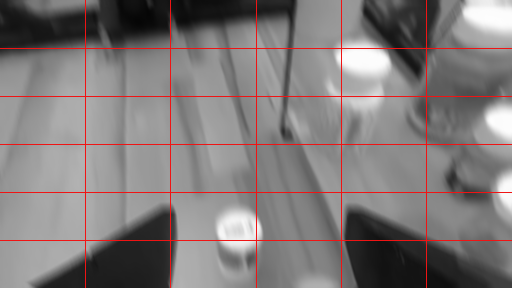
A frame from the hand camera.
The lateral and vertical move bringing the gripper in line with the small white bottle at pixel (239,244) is 0 centimeters to the left and 10 centimeters down.
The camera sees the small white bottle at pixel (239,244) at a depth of 26 centimeters.
